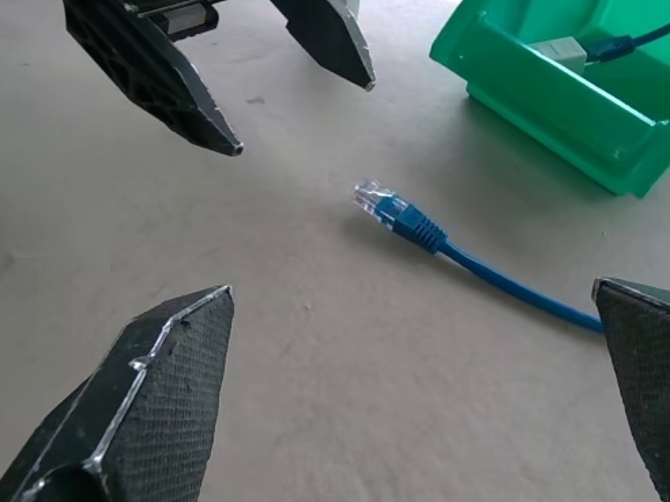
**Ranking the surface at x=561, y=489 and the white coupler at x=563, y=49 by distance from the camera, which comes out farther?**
The white coupler at x=563, y=49.

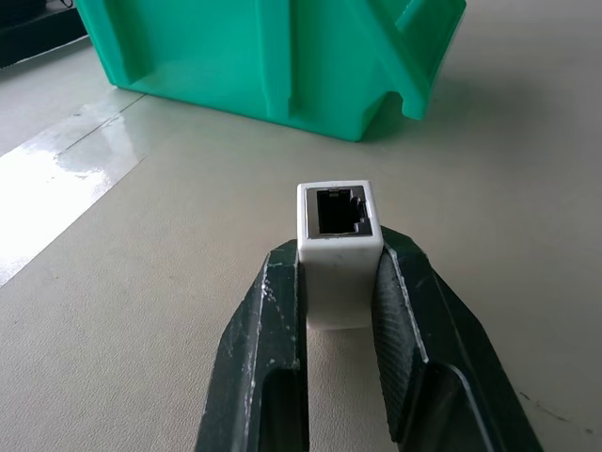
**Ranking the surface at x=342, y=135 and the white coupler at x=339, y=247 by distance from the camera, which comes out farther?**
The surface at x=342, y=135.

